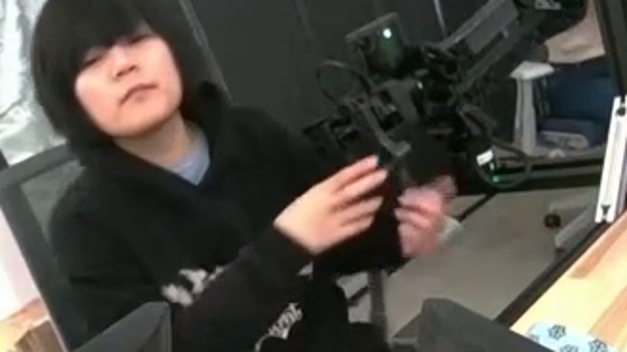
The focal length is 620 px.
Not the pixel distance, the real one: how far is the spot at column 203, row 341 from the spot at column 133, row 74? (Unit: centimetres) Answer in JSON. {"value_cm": 30.2}
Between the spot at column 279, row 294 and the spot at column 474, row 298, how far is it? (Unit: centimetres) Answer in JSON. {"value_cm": 20.4}
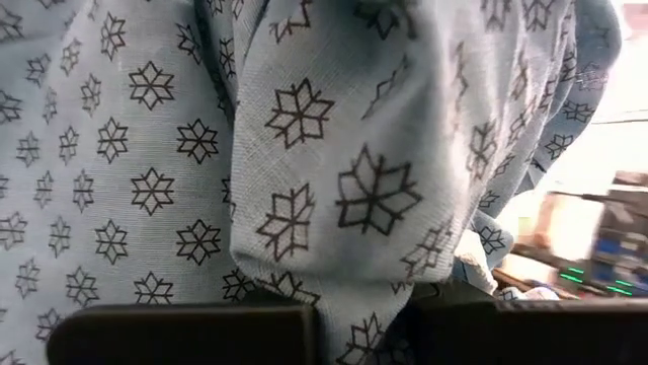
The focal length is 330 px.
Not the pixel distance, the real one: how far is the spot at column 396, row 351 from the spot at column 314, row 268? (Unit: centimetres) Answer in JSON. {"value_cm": 2.5}
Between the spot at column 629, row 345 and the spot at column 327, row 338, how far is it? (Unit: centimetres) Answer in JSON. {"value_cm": 4.0}
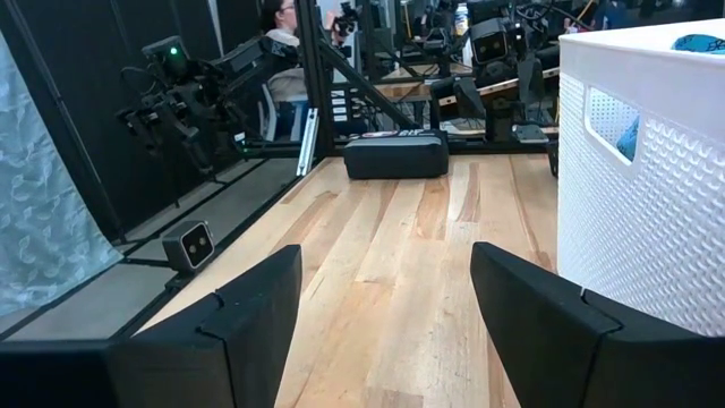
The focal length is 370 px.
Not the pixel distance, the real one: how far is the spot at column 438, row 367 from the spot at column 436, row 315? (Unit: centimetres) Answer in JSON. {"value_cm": 5.9}
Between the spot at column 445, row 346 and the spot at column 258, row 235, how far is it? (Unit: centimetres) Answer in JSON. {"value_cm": 32.1}
